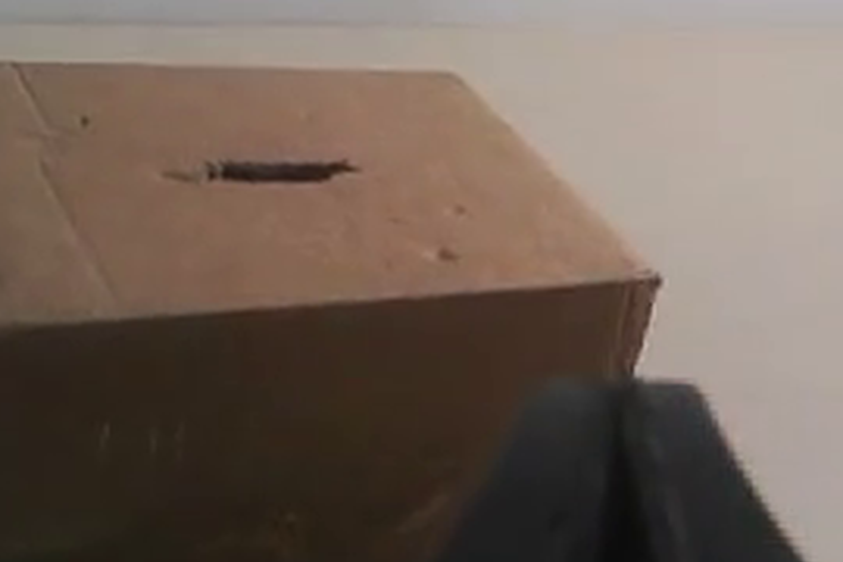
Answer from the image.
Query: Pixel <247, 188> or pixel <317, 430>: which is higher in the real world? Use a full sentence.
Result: The one that's higher is pixel <247, 188>.
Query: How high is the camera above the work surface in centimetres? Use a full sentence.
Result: The lens's height over the work surface is 29.7 cm.
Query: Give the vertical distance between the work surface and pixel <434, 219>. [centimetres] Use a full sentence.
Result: Measured up from the work surface, pixel <434, 219> is at 10.3 cm.
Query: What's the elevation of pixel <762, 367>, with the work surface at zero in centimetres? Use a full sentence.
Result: Measured up from the work surface, pixel <762, 367> is at 0.0 cm.
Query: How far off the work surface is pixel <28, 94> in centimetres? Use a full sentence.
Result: Pixel <28, 94> is 10.3 cm above the work surface.
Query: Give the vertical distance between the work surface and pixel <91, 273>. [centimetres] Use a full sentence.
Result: Measured up from the work surface, pixel <91, 273> is at 10.4 cm.
